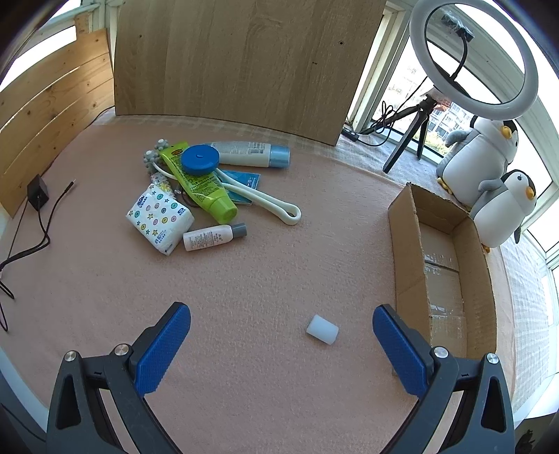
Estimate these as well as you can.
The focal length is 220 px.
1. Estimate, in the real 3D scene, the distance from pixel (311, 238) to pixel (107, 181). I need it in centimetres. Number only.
33.4
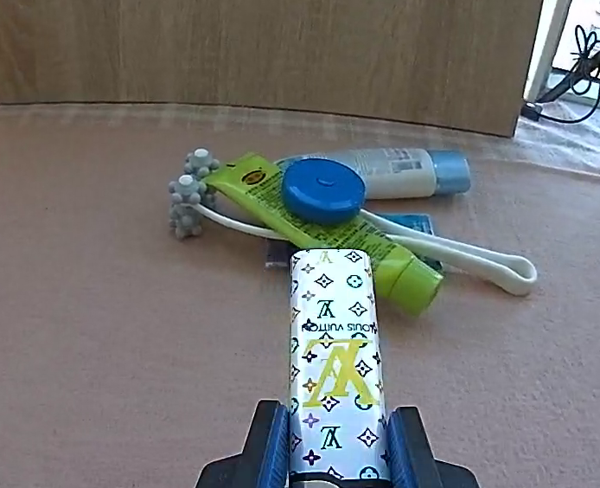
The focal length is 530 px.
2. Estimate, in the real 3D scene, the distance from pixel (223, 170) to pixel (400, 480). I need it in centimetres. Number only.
26.8
